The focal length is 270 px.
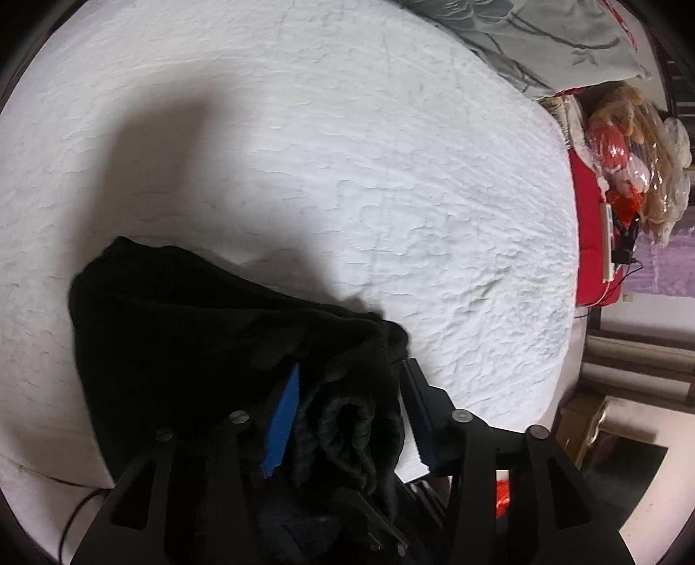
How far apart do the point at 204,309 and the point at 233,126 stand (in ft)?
0.437

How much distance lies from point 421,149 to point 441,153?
0.029m

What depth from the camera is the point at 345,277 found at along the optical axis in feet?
0.681

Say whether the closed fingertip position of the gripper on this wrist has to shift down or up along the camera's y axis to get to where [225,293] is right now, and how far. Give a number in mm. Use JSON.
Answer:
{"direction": "up", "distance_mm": 37}

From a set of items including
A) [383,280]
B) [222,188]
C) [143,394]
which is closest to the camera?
[143,394]

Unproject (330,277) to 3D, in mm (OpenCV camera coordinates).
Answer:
(-15, -14, 201)

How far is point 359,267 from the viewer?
213mm

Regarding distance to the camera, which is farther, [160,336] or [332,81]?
[332,81]

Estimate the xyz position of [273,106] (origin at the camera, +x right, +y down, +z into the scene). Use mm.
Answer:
(-61, -149, 167)

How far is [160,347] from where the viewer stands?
12.3 centimetres

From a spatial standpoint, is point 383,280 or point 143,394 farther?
point 383,280

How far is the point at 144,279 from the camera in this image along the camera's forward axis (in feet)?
0.429

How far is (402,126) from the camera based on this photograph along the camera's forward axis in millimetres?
221

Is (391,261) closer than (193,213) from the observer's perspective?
No

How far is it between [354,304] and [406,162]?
140 mm

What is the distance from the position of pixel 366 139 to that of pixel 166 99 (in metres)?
0.173

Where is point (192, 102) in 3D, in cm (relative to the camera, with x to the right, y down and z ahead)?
(-11.9, -14.6, 13.7)

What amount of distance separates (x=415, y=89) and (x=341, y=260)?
215mm

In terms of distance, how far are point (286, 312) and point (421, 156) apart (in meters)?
0.197

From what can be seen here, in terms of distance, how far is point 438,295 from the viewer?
0.255 meters

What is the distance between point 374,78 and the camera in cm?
20.3

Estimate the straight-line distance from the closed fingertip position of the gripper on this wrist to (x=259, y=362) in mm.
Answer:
51

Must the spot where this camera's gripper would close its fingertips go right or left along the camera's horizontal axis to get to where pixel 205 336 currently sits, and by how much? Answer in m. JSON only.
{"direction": "left", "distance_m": 0.081}

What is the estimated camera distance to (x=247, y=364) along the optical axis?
13.9 centimetres

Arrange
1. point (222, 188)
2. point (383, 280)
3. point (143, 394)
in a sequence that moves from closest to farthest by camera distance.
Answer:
point (143, 394) → point (222, 188) → point (383, 280)

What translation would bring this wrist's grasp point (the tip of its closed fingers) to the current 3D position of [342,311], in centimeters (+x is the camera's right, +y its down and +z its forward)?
(-0.6, -2.4, 6.6)

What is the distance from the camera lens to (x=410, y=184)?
0.229 meters
